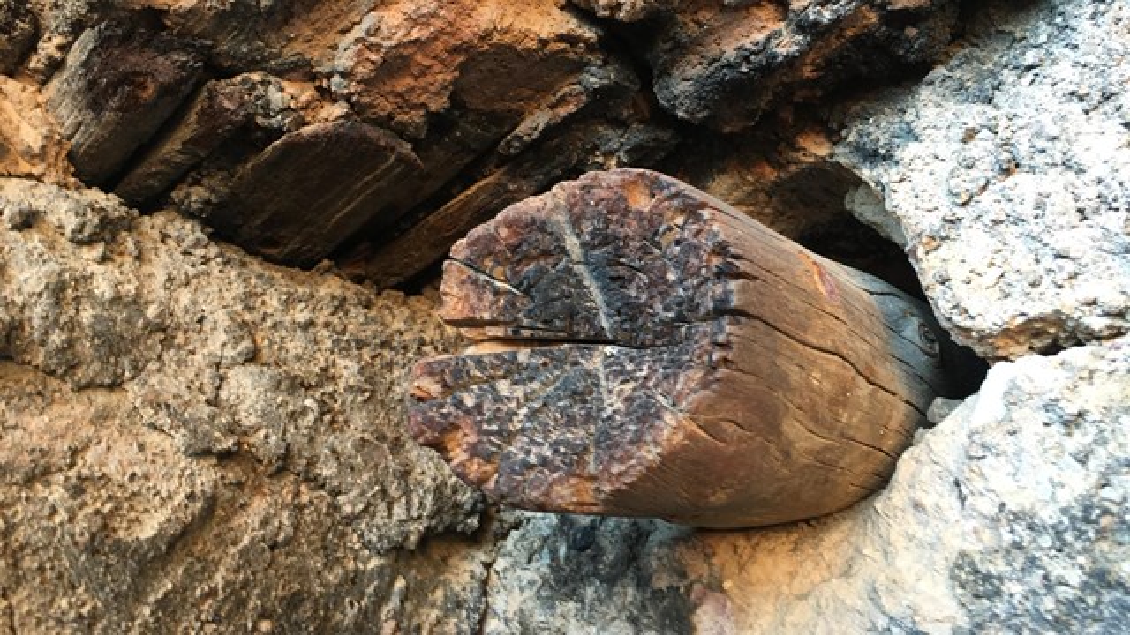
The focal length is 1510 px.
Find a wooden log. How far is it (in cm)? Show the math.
Position in the image: (670, 360)
Opposite edges: (426, 360), (945, 392)
Span in pixels = √((945 − 426)² + (392 − 360)²) = 520 px
Physical span ≈ 18.0 cm
Depth = focal length × physical span ÷ span in pixels = 1510 × 18.0 ÷ 520 = 52.3 cm
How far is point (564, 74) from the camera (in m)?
0.648
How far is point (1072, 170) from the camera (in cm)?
55.5
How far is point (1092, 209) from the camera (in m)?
0.544
